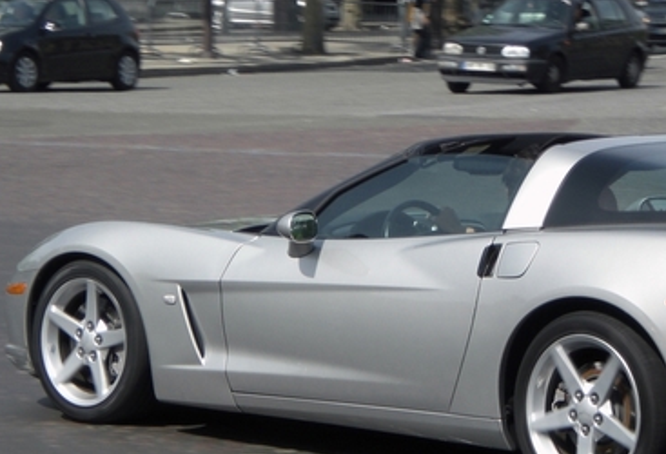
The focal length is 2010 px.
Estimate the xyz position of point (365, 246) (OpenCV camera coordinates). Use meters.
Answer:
(0.11, 0.06, 6.75)

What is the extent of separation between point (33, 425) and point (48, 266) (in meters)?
0.62

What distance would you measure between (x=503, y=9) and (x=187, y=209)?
62.5 ft

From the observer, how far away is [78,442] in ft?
23.5

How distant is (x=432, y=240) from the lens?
259 inches

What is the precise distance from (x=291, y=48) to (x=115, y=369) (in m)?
40.9

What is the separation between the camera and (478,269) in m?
6.33

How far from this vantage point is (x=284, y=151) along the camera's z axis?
1971 centimetres

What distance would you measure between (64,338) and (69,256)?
31 centimetres

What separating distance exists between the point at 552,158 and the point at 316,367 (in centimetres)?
106

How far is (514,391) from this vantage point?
624 cm

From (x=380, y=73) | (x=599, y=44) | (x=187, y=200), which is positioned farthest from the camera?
(x=380, y=73)

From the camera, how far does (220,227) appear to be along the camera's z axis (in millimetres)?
7552

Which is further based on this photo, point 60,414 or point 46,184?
point 46,184

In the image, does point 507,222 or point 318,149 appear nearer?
point 507,222

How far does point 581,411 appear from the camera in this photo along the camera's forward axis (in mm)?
6028

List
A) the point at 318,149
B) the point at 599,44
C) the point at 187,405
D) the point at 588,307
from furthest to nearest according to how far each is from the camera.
the point at 599,44, the point at 318,149, the point at 187,405, the point at 588,307

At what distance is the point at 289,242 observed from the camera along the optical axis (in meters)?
6.97

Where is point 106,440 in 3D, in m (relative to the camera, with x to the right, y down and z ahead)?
(-0.81, 0.76, 7.20)

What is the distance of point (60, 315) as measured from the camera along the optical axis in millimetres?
7552

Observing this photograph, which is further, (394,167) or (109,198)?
(109,198)

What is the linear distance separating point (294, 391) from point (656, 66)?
3552cm

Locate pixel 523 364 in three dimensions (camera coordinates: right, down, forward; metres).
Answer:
(0.59, 0.42, 6.17)
